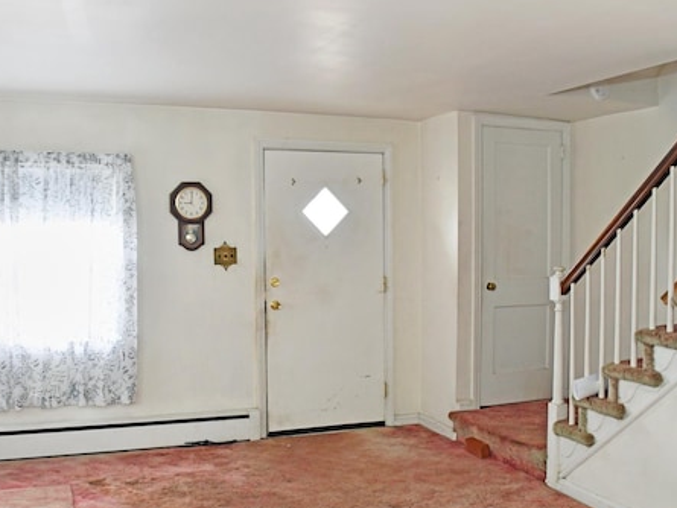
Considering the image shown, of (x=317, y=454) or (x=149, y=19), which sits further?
(x=317, y=454)

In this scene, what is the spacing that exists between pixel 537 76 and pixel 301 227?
1.96m

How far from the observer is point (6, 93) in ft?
14.2

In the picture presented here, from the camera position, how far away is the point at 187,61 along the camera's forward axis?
354cm

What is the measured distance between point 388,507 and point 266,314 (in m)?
1.75

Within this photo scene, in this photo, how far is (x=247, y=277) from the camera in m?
5.03

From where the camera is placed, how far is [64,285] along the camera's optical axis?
178 inches

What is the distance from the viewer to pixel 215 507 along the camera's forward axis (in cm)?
380

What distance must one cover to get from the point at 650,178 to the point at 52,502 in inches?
137

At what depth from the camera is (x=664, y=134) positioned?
4.97 m

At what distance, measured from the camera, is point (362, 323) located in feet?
17.5

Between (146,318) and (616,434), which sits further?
(146,318)

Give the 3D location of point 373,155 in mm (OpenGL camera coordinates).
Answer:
(259, 730, -5351)

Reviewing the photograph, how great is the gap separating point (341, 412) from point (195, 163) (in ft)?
6.84

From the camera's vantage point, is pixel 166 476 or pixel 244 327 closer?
pixel 166 476

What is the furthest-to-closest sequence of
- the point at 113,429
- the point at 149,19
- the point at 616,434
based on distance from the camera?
the point at 113,429, the point at 616,434, the point at 149,19

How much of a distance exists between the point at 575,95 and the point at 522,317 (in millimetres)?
1632

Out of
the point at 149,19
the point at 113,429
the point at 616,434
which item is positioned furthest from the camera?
the point at 113,429

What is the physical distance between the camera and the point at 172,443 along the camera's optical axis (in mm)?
4845

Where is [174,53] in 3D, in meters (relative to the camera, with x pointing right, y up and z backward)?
(-0.78, 0.95, -3.38)

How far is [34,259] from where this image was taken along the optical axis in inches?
176

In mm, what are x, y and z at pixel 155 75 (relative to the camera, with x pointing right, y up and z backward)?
(-984, 963, -3839)

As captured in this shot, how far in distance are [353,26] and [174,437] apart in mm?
3122
